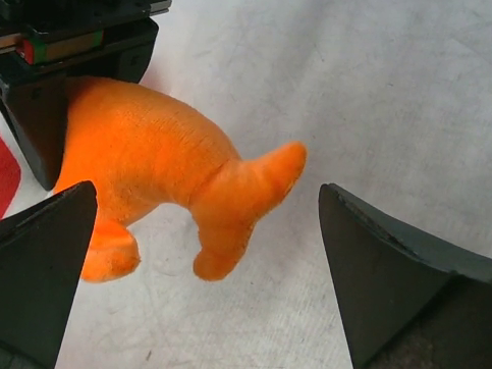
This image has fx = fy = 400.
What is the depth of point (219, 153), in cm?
14.8
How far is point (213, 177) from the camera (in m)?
0.145
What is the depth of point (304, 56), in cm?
36.8
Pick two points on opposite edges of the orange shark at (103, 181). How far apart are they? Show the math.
True size ~ 8.4 cm
Endpoints: (88, 281), (119, 81)
Size in the image = sqrt((119 - 88)**2 + (281 - 81)**2) = 202 px
